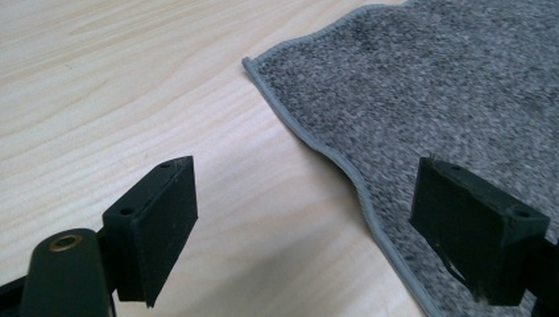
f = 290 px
The towel located at (x=427, y=99) lies at a distance from pixel (x=147, y=227) of about 7.0 inches.
Pixel (x=87, y=111) lies at a distance from pixel (x=406, y=196) of about 7.4 inches.
Pixel (x=525, y=61) lies at a distance from pixel (x=52, y=135) of about 12.0 inches.
Pixel (x=286, y=197) lies at a distance from pixel (x=284, y=250) of about 1.1 inches.
